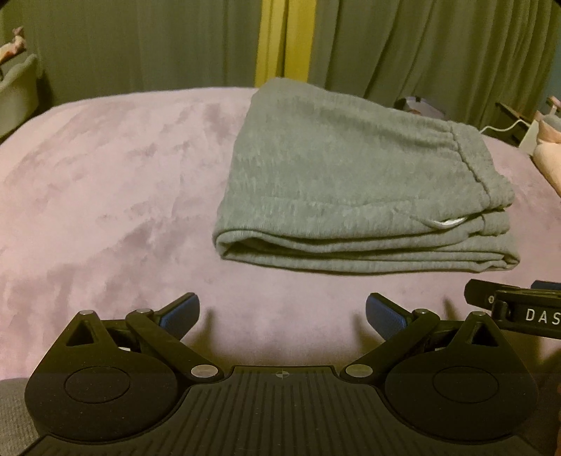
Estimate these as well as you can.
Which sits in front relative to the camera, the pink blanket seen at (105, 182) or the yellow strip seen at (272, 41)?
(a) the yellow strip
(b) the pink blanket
(b)
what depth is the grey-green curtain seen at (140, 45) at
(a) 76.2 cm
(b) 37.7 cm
(a)
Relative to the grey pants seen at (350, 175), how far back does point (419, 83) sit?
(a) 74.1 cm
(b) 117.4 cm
(a)
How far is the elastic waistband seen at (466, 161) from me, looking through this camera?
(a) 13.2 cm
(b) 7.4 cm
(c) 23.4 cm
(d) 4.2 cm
(c)
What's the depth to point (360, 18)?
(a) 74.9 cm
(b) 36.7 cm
(a)
